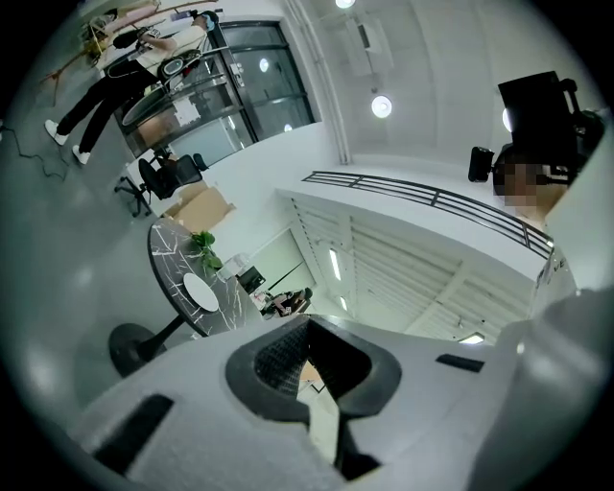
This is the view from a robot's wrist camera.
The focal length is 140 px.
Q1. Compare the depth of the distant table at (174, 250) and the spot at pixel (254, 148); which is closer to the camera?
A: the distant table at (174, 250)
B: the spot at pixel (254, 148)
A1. A

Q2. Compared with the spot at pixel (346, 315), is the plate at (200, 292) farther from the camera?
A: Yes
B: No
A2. B

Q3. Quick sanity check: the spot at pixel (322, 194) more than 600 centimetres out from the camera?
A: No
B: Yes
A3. A

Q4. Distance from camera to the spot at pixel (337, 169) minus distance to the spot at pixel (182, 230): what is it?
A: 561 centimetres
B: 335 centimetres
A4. B

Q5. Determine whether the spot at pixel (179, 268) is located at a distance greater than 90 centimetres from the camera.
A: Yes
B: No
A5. B

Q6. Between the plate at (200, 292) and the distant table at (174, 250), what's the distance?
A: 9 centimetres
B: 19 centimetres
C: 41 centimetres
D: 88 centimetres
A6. B

